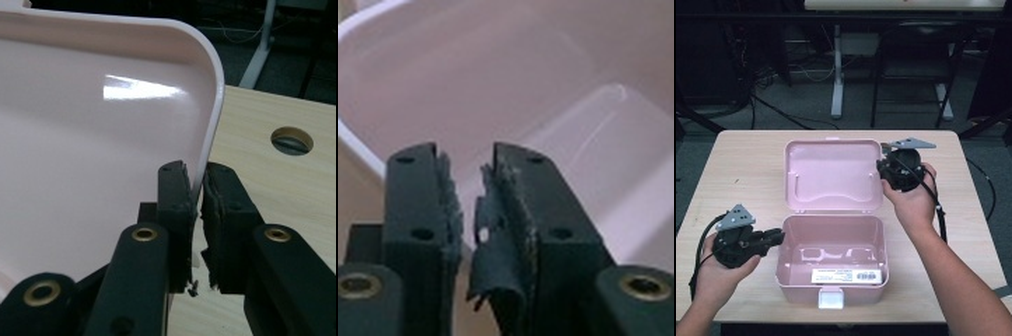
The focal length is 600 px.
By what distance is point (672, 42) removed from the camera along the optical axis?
11.79 inches

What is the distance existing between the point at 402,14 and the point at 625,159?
18.8cm

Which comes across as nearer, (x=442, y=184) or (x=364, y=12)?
(x=442, y=184)

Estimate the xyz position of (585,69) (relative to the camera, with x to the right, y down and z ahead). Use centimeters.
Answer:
(3.6, -4.6, 28.8)

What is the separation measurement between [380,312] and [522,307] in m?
0.024

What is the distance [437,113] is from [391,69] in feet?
0.141

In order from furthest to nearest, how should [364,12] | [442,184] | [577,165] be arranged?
1. [577,165]
2. [364,12]
3. [442,184]

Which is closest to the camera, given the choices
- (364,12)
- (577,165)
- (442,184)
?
(442,184)

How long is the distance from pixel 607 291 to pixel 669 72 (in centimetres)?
25.6

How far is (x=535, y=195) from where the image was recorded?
9.2 centimetres

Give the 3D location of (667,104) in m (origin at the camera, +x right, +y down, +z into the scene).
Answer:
(0.082, -0.033, 0.325)

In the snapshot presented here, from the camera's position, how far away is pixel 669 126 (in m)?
0.324

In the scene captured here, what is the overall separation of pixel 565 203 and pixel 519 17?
120mm

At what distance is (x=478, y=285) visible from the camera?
0.085m

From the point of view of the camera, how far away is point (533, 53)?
0.748ft

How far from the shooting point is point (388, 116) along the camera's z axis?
172mm

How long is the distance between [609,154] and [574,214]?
0.221m

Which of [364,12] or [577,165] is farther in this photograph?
[577,165]

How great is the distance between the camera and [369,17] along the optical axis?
125mm

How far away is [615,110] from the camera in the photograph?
32.2cm

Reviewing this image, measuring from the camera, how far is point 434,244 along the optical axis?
7.9 centimetres

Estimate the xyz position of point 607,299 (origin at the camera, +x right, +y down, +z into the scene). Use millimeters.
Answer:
(12, 15, 73)
